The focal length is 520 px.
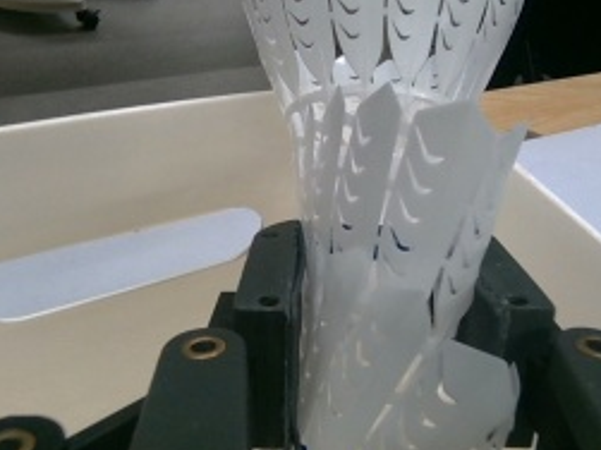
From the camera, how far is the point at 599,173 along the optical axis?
0.406m

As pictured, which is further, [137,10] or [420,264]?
[137,10]

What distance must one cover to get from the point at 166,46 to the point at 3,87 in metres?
0.487

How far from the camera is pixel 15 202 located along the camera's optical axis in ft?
0.404

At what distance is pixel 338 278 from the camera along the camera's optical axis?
82 mm

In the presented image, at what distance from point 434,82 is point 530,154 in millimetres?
360

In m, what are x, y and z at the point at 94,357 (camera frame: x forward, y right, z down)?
(0.165, -0.065, 0.042)

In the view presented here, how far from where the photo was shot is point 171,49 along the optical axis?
5.382ft

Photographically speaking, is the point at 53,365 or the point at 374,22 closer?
the point at 374,22

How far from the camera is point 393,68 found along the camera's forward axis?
0.301 ft

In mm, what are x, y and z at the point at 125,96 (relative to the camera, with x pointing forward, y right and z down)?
(1424, -472, -347)

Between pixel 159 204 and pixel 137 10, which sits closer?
pixel 159 204

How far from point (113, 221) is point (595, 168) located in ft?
1.302

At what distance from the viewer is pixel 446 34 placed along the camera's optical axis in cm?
9.0

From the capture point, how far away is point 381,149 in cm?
7.9

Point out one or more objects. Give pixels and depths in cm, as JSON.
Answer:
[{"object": "shuttlecock", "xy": [391, 247], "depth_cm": 7.9}]

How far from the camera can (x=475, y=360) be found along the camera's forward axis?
0.238 feet

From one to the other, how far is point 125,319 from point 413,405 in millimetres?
115
